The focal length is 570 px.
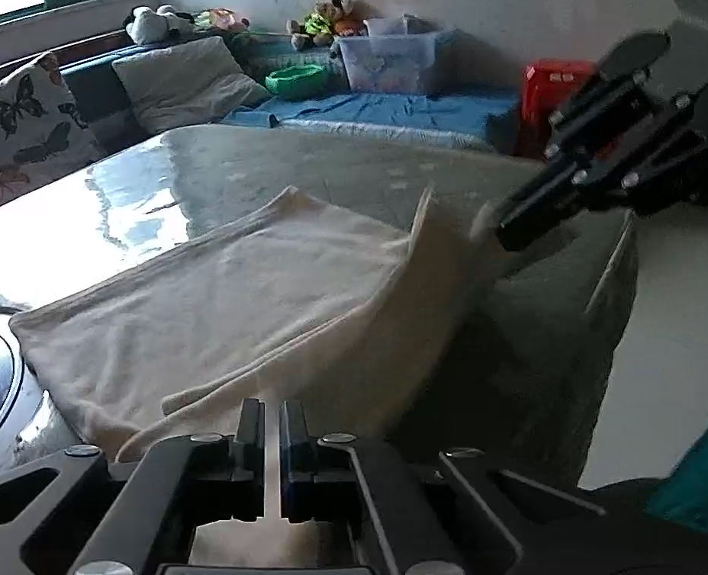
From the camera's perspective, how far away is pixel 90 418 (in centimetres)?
27.3

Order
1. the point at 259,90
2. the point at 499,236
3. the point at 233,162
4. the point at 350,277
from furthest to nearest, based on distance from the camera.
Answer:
the point at 259,90 → the point at 233,162 → the point at 350,277 → the point at 499,236

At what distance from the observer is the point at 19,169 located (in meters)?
1.703

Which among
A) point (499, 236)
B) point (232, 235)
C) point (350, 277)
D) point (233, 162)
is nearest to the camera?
point (499, 236)

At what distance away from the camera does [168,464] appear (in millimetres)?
95

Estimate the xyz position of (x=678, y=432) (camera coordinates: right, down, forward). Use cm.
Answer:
(74.6, 32.5, 110.7)

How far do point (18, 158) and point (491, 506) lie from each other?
2066mm

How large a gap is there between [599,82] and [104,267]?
15.94 inches

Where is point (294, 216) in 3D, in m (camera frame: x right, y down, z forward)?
(-0.051, -0.062, 0.493)

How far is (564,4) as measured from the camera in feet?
6.165

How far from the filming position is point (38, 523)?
2.58 inches

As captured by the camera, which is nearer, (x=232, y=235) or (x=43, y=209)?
(x=232, y=235)

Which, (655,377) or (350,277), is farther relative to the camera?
(655,377)

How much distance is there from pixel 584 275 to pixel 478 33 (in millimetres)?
2069

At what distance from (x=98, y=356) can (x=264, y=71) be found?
2.468 meters

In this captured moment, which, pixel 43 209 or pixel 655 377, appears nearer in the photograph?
pixel 43 209

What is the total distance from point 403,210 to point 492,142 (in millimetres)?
1352

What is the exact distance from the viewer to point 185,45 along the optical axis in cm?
227.9

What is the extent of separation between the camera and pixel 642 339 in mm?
1392

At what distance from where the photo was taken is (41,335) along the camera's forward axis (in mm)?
359

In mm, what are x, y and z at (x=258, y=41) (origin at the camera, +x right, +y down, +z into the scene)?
(-438, -1193, 2544)

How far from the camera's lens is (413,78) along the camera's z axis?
2127mm

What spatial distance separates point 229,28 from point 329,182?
2.360m
